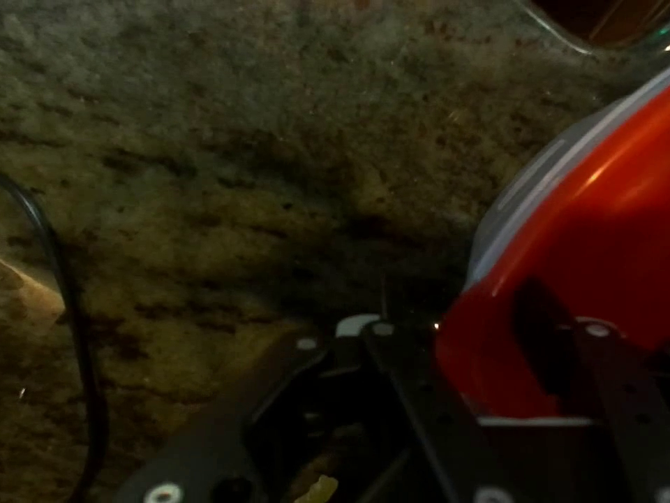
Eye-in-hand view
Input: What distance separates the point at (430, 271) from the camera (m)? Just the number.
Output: 0.253
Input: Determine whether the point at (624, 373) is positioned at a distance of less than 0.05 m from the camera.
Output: No
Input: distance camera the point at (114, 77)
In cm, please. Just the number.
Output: 20.6
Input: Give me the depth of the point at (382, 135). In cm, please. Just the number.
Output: 22.6
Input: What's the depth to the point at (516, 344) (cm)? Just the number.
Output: 16.6
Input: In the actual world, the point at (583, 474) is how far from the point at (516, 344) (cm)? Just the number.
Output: 8.7
